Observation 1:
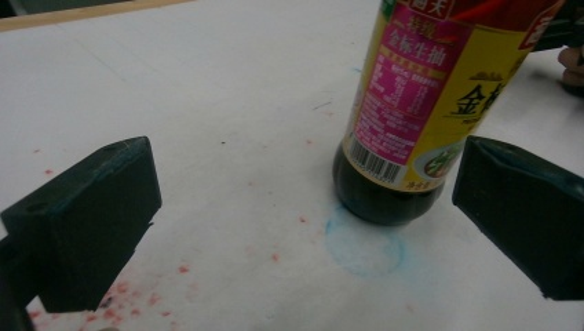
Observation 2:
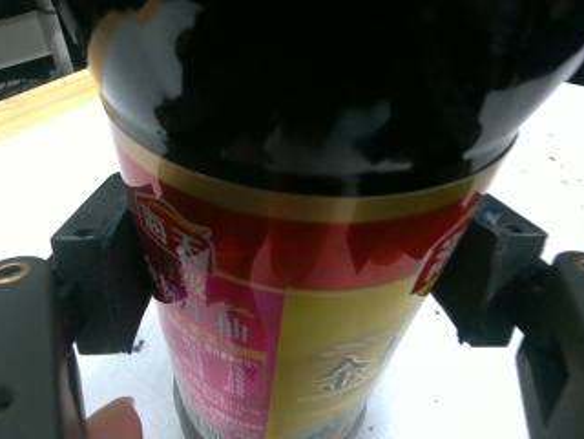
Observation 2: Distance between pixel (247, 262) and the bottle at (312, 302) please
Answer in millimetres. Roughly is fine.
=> 14
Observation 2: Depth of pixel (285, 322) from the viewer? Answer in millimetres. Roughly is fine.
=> 71
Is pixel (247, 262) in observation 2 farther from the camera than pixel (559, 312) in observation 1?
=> Nope
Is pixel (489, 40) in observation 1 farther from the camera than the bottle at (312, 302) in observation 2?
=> Yep
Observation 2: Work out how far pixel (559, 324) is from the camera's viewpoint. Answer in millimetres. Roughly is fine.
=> 72
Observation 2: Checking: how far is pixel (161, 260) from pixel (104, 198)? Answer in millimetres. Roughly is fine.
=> 28
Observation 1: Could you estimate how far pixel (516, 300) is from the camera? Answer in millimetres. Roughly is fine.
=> 202
